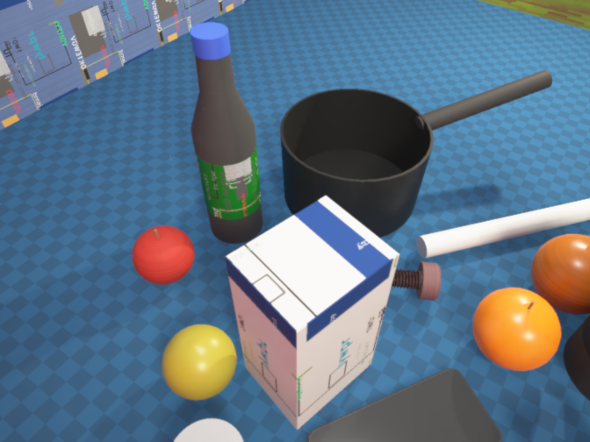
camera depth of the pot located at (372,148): 24.4 in
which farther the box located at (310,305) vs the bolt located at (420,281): the bolt
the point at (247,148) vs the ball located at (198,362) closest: the ball located at (198,362)
